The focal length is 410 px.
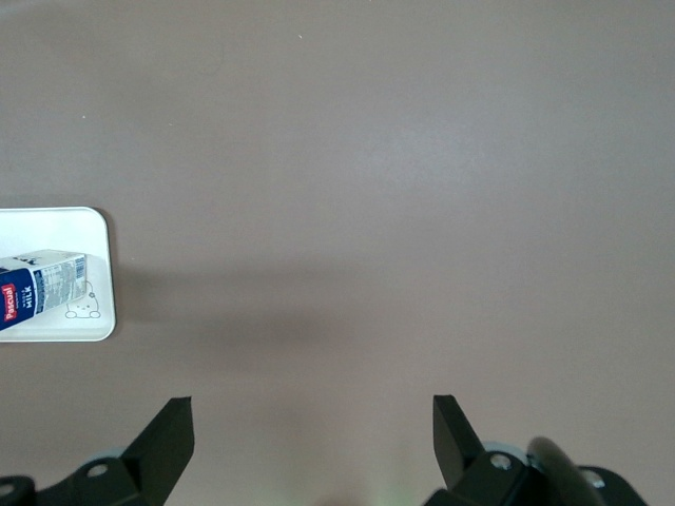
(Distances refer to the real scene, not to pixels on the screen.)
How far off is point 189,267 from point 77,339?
0.226m

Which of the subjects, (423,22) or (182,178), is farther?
(182,178)

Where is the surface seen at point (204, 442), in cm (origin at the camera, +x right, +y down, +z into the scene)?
(-23.3, 32.2, 69.6)

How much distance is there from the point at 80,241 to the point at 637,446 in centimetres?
96.5

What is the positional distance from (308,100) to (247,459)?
0.600 metres

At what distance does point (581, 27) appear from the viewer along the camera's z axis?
0.582m

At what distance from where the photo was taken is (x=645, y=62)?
584 millimetres

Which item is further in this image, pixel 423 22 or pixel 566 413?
pixel 566 413

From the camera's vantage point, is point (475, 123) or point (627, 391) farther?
point (627, 391)

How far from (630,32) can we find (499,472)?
28.13 inches

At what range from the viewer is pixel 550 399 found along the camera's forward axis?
0.656 m

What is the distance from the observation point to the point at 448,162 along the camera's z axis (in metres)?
0.616

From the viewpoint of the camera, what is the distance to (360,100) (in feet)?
2.001

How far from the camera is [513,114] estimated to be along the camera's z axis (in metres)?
0.602

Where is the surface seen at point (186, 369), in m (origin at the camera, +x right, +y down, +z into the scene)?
(-0.257, 0.192, 0.680)

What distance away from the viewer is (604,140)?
0.600 meters

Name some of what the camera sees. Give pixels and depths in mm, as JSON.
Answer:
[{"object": "milk", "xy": [43, 288], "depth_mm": 562}, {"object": "tray", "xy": [54, 226], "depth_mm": 653}]

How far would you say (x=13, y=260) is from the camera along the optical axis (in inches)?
22.14
